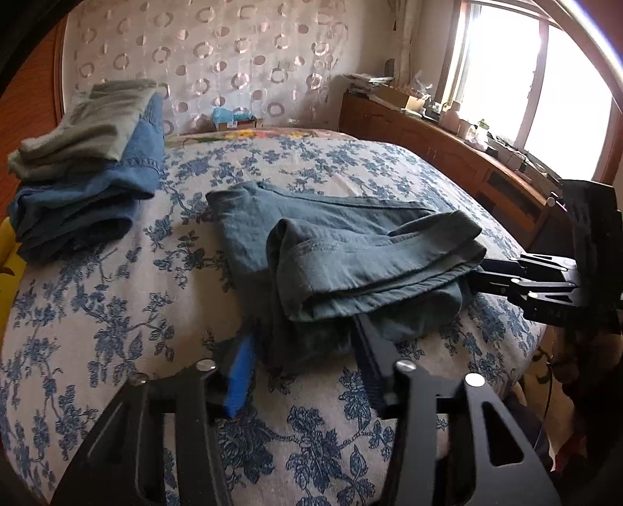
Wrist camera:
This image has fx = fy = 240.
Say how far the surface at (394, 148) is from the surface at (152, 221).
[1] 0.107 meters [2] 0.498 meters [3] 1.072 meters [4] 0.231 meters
2
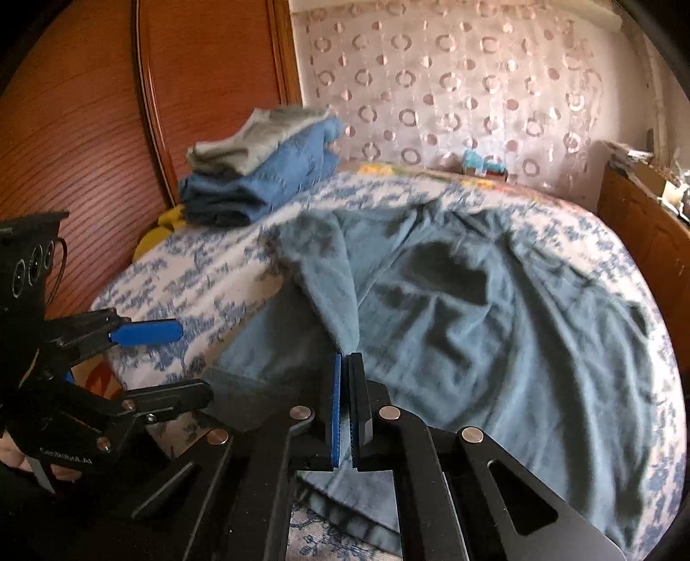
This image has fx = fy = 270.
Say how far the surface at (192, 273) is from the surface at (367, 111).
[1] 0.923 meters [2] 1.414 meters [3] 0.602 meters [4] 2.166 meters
4
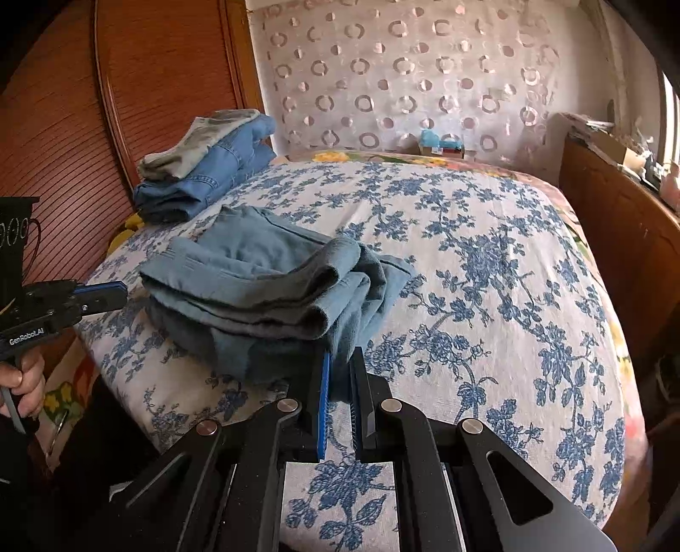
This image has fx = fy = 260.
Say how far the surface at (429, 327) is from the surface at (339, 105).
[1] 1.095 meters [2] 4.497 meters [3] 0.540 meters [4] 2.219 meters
4
